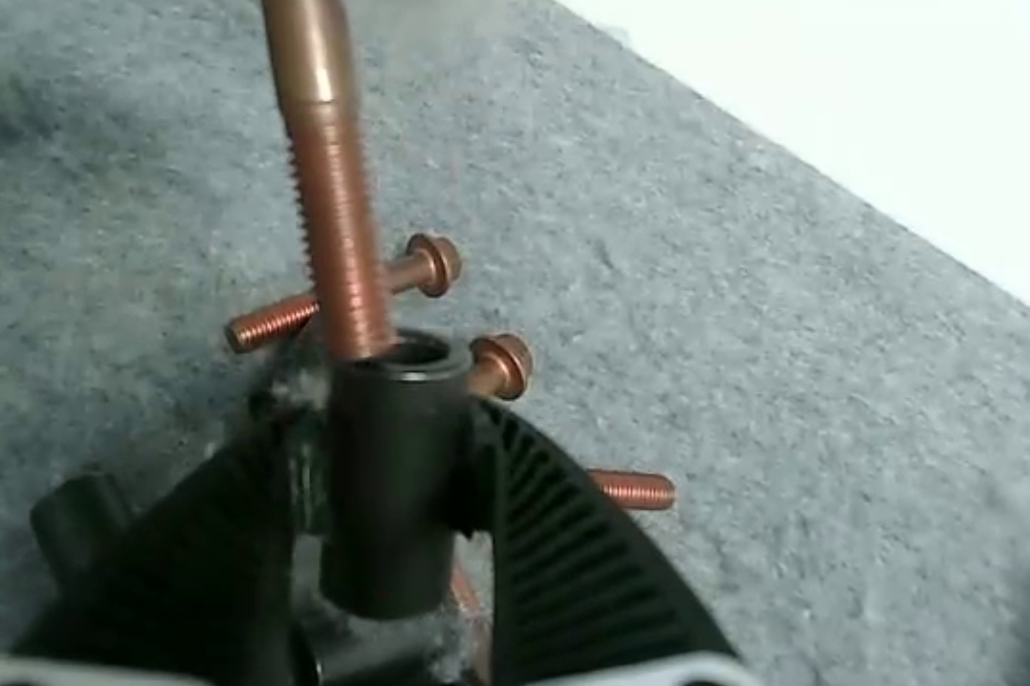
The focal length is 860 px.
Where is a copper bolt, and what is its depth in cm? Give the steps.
Location: (300, 4)
Opposite edges: (283, 116), (357, 104)
Size in pixels = √((357 − 283)² + (116 − 104)²) = 75 px
Physical size ≈ 1.0 cm
Depth = focal length × physical size ÷ size in pixels = 860 × 1.0 ÷ 75 = 11.5 cm
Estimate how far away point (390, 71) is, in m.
0.355
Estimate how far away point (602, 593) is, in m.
0.086
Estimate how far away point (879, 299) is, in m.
0.364
